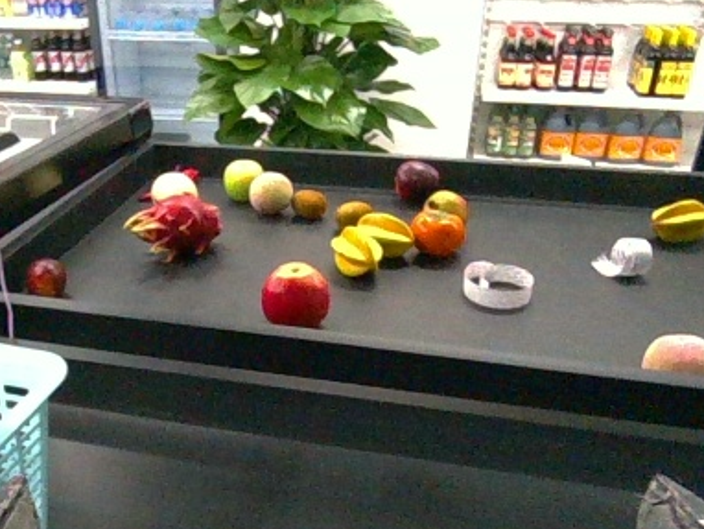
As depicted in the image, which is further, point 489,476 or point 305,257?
point 305,257

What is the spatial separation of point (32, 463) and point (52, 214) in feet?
2.25

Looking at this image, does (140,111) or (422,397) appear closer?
(422,397)

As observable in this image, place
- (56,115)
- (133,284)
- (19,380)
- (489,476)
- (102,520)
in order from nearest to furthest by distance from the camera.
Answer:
(19,380) → (102,520) → (489,476) → (133,284) → (56,115)

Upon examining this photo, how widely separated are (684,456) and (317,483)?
34.8cm

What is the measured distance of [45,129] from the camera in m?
1.33

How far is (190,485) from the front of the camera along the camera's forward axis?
2.307 feet

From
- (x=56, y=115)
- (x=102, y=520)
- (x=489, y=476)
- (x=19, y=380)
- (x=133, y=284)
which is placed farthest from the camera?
(x=56, y=115)

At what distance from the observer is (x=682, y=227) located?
1294mm

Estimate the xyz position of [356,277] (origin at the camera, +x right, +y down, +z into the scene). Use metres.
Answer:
(0.004, 0.021, 1.139)

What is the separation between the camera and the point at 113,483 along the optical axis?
0.70 m

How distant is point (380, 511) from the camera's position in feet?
2.27

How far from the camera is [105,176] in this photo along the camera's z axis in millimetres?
1313

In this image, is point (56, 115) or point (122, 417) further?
point (56, 115)

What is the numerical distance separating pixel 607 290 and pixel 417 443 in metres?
0.51

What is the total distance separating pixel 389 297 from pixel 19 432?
656mm

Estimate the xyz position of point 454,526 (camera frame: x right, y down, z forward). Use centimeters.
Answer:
(9.5, 24.5, 68.2)

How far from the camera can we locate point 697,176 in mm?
1423

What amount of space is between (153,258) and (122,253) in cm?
5.6

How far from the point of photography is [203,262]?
115.6 centimetres

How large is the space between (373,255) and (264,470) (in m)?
0.48

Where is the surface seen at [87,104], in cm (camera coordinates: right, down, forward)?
(-55.2, -33.5, 150.8)

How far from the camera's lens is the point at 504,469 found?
0.75 metres
